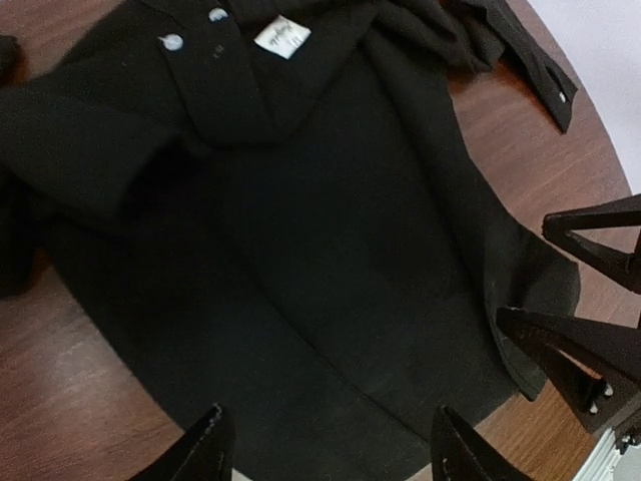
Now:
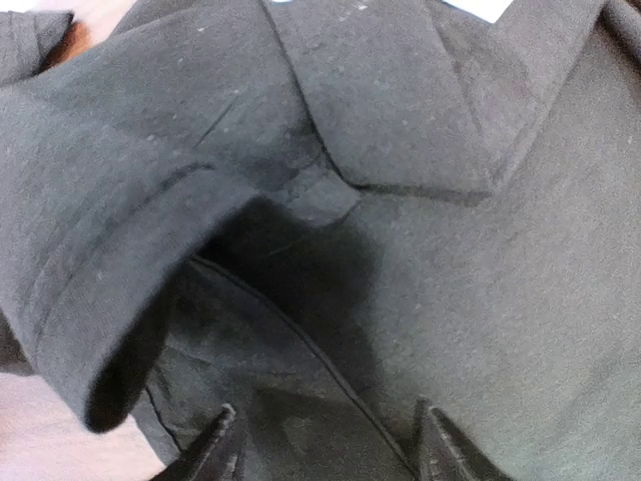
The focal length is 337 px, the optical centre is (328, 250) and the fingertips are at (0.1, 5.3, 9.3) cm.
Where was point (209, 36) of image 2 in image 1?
[131, 69]
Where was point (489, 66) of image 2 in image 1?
[281, 82]
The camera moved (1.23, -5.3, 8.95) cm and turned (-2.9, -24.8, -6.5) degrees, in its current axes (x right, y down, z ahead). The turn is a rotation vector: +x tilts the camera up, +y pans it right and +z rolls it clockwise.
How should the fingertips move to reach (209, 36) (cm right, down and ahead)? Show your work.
In image 1: (131, 69)
Lens distortion: too large to triangulate
Depth by eye ≈ 10.2 cm
Right of the camera ≈ -4.4 cm
Down from the camera ≈ -7.9 cm
Offset = (right, down, depth) − fingertips = (-4.4, -7.9, 10.2) − (0.1, 5.3, 9.3) = (-4.5, -13.2, 0.9) cm
Is that point where the fingertips would close? no
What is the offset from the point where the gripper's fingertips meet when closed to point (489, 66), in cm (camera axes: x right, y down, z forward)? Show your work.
In image 1: (281, 82)
Lens distortion: too large to triangulate
Depth by eye ≈ 9.2 cm
Right of the camera ≈ 5.3 cm
Down from the camera ≈ -6.1 cm
Offset = (right, down, depth) − fingertips = (5.3, -6.1, 9.2) − (0.1, 5.3, 9.3) = (5.2, -11.4, -0.1) cm
Is that point where the fingertips would close? no
